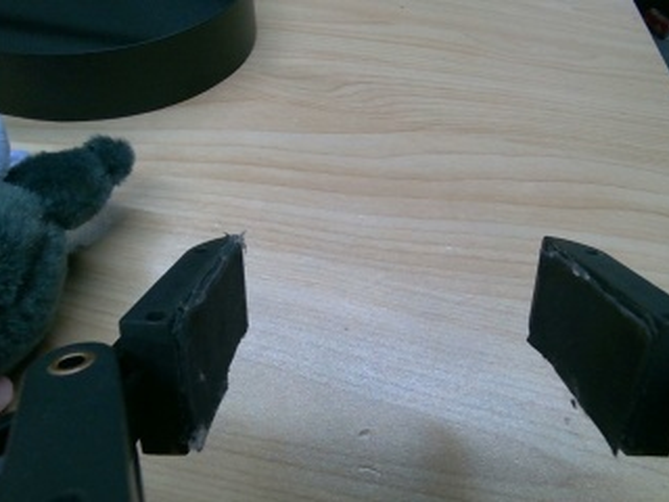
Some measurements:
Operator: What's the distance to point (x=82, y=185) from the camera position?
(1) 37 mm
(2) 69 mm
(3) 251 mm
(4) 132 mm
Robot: 4
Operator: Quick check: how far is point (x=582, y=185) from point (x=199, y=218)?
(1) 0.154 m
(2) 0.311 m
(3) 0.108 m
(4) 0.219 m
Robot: 1
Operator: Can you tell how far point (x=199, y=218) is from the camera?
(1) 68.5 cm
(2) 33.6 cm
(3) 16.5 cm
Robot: 3
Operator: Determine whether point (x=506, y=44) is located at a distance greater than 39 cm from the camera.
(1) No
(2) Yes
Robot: 1
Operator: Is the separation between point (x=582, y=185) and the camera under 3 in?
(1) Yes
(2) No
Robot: 2
